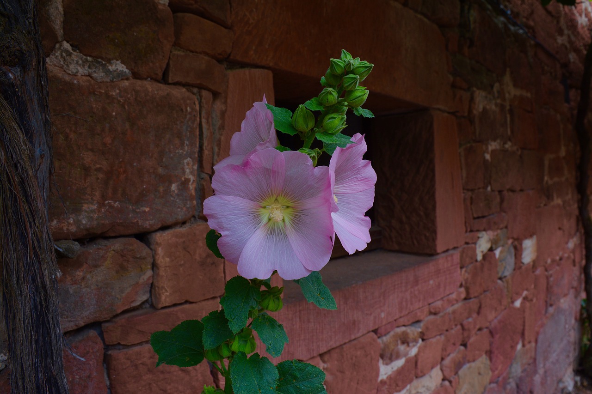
In the real world, the longest dimension of the pink petal at (252, 176) is about 8.1 centimetres.
A gripper closing on the serrated green leaf at (239, 301) needs an opening of about 3.4 centimetres.
For the pink hollyhock flower at (272, 214), the width is 10.6 centimetres.
In this image, the depth of the pink petal at (252, 176) is roughly 49.1 centimetres.
The pink hollyhock flower at (272, 214) lies at a distance from the serrated green leaf at (239, 301) of about 8.5 centimetres.
